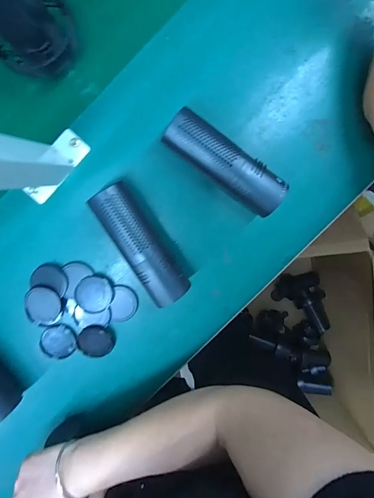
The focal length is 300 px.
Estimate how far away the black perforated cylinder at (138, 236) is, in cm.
39.1
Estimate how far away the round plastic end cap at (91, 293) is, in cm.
41.8
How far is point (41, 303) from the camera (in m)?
0.417
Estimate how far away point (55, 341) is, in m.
0.425
